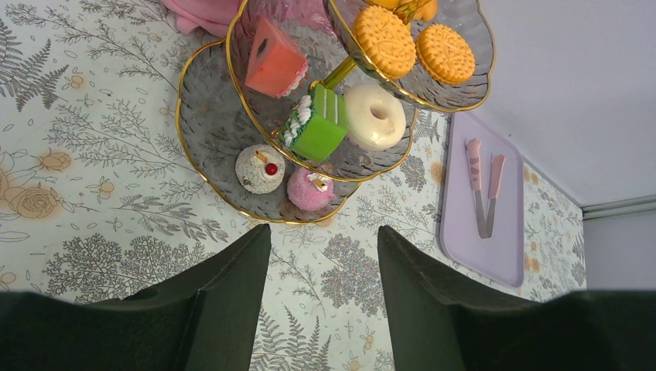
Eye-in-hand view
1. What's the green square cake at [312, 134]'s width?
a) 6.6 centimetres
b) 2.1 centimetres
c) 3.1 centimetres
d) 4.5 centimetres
d) 4.5 centimetres
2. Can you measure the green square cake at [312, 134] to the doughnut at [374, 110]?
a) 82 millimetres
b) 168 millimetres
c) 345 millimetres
a) 82 millimetres
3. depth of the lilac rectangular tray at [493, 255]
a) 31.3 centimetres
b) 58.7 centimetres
b) 58.7 centimetres
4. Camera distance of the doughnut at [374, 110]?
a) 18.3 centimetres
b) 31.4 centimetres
b) 31.4 centimetres
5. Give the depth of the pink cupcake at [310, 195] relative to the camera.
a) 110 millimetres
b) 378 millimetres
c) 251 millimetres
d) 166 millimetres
b) 378 millimetres
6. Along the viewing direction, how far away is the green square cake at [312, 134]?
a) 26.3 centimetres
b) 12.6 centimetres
a) 26.3 centimetres
